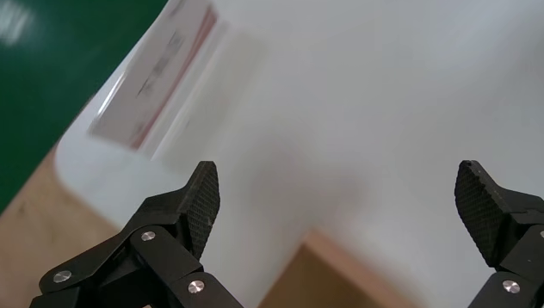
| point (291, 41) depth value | 16.9in |
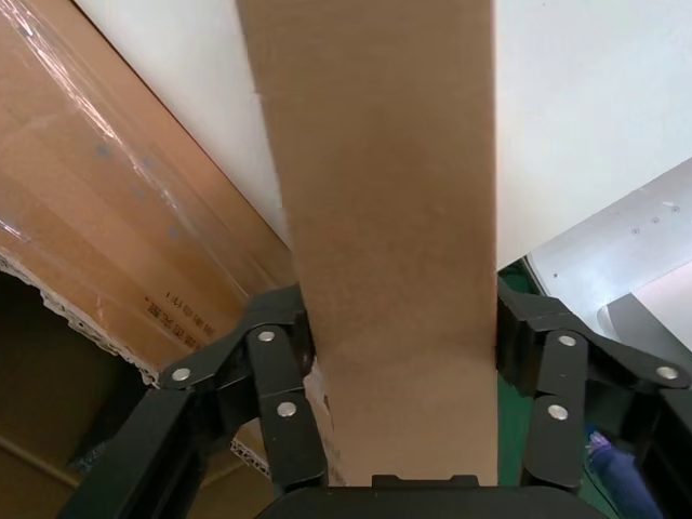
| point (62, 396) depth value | 19.2in |
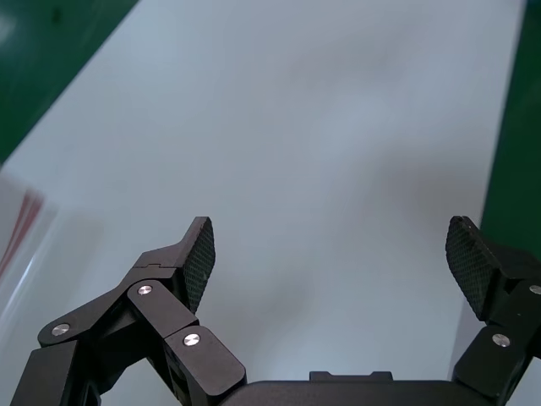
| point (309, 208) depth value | 17.6in |
